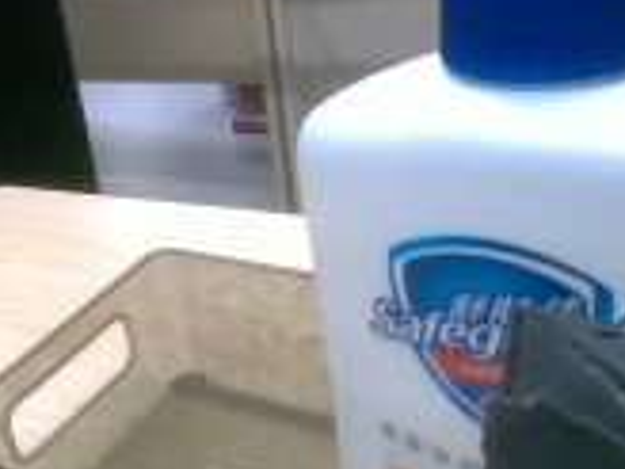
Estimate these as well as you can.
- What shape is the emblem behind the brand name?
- A shield
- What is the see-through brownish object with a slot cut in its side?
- A plastic tray or basket
- Depth-wise, which is further back, the tray near (123, 467) or the spot at pixel (20, 123)? Format: JSON
- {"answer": "spot at pixel (20, 123)"}
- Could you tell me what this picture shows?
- A white Safeguard bottle with a blue top stands by a translucent beige tray on a light wooden surface, with a dark gripper tip in the lower right corner.
- How far back is the spot at pixel (337, 207) relative to the soap bottle near (584, 177), as seen by the camera, in inches? Format: JSON
- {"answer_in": 1.4}
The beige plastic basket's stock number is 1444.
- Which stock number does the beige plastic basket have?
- 1444
